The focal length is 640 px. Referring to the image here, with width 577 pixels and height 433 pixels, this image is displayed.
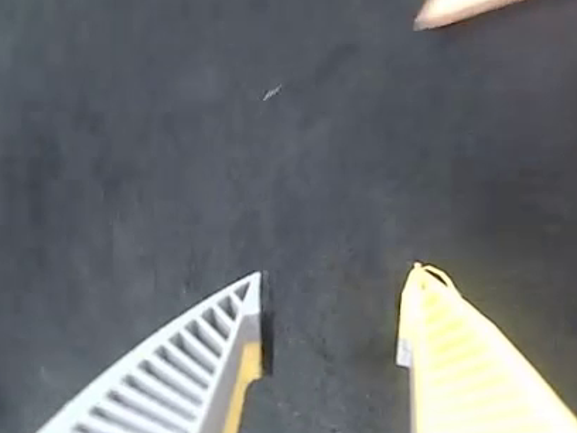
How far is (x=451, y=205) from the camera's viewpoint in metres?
0.179

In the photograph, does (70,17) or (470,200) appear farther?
(70,17)

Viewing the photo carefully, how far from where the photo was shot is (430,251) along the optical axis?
18.0 cm

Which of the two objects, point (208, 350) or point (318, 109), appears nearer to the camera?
point (208, 350)

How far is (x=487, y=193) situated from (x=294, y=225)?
55 millimetres

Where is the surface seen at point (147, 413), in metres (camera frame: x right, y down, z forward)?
(-0.020, 0.027, 0.091)

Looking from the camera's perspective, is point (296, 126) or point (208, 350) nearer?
point (208, 350)

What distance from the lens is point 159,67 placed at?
0.203 metres

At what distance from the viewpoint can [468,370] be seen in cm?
9.9

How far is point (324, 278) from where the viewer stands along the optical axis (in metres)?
0.188

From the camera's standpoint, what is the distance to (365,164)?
0.186m

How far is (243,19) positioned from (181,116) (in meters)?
0.036

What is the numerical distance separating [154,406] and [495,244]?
11.4 centimetres

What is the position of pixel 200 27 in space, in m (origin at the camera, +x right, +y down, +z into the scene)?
(-0.028, -0.059, 0.200)

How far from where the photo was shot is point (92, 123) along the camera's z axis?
208 millimetres

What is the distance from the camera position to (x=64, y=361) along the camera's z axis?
0.682ft

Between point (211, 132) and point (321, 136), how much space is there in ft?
0.114

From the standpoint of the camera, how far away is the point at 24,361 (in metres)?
0.211

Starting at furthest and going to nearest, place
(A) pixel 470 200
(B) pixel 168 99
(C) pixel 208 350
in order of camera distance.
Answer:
1. (B) pixel 168 99
2. (A) pixel 470 200
3. (C) pixel 208 350

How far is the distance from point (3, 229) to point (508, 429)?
0.588ft

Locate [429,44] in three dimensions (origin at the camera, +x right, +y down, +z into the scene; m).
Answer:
(0.040, -0.049, 0.182)

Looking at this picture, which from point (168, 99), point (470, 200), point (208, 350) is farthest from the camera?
point (168, 99)
